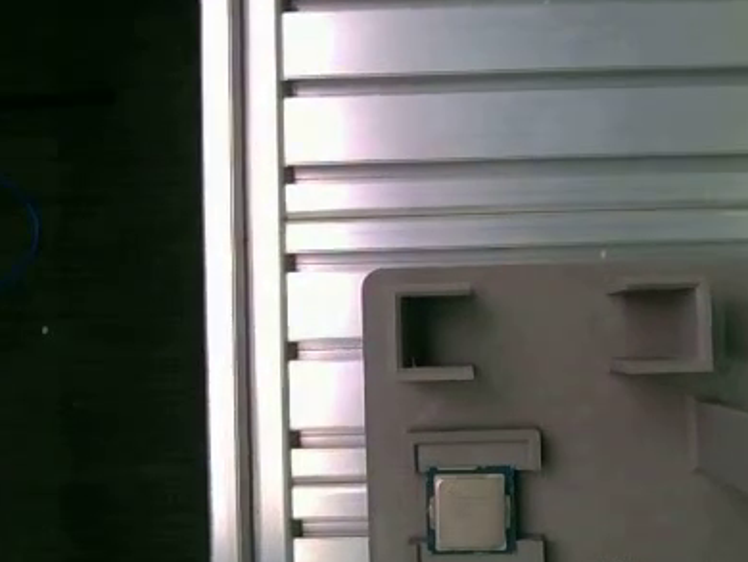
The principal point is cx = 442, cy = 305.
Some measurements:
Input: What is the position of the cpu expressed in the camera frame? Axes: x right, y down, z forward. Answer in inches.
Output: (0.5, 3.4, 12.6)
